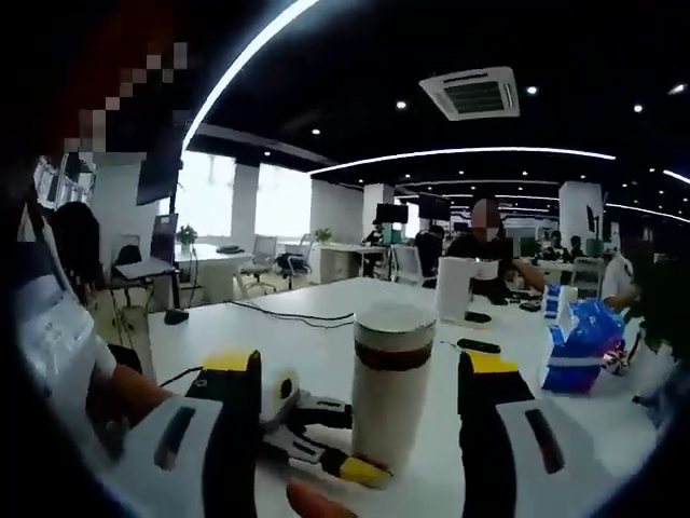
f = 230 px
Report the depth value at point 278,150.

About 4.57 m.

How do point 467,301 and point 315,114 compare, which is closer to the camera?

The nearer one is point 467,301.

depth from camera for point 192,141

3.46 m or so.

farther from camera: point 245,183 than point 397,268?

yes

Can you measure point 245,183 to point 475,103?

About 4.88 m, straight-line.

the depth at point 475,103?

About 1.98 m.

